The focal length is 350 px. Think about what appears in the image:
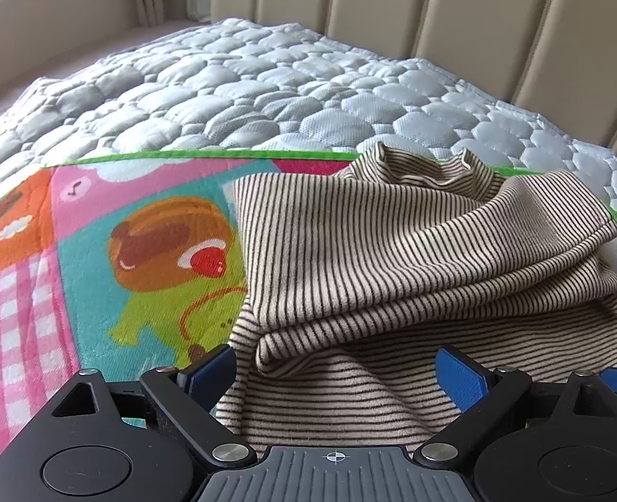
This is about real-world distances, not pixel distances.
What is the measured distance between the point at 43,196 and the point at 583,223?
0.453 metres

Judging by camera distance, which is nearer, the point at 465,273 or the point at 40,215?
the point at 465,273

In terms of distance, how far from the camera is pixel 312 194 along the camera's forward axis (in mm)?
216

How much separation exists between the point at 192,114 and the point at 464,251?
0.314 meters

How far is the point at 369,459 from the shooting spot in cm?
5.9

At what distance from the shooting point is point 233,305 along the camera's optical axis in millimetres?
208

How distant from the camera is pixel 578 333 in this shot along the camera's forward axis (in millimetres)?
193

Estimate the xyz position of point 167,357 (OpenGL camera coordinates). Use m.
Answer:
(-0.079, -0.058, -0.181)

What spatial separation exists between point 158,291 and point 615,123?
64.4cm

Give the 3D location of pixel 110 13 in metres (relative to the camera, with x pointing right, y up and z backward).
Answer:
(-0.849, 0.995, -1.062)

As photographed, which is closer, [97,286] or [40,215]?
[97,286]

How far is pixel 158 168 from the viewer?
0.929ft

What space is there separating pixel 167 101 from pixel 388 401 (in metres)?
0.409

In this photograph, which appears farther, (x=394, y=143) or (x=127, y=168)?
(x=394, y=143)

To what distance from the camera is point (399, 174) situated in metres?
0.253

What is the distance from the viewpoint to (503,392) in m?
0.079

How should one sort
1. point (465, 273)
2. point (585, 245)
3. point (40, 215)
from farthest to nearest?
point (40, 215), point (585, 245), point (465, 273)

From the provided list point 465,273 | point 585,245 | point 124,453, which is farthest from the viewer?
point 585,245

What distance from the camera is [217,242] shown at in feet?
0.778

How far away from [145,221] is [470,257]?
222mm

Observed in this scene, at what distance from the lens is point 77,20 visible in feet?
3.191

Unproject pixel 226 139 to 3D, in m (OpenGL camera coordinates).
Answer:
(-0.083, 0.111, -0.336)

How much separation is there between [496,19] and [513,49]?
0.056 meters
